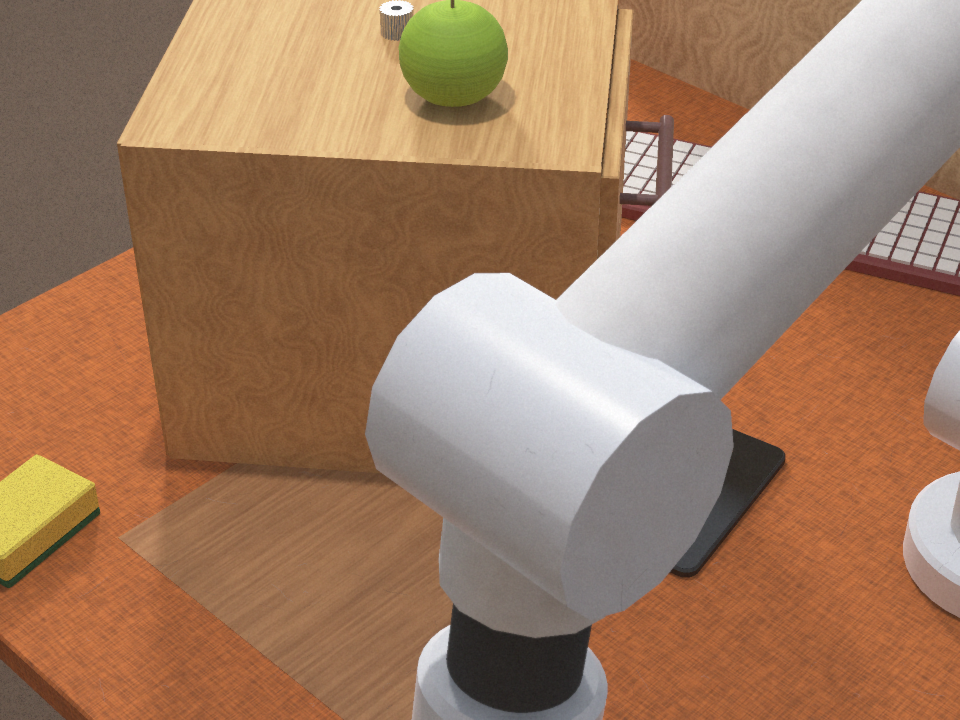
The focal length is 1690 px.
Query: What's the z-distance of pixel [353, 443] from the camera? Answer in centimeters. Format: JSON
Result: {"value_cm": 123.3}
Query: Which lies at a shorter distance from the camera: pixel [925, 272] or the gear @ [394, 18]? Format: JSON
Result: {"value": "gear @ [394, 18]"}
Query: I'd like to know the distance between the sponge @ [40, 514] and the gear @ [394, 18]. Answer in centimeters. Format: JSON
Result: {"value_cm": 42.7}
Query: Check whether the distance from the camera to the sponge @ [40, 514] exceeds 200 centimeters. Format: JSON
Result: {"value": false}
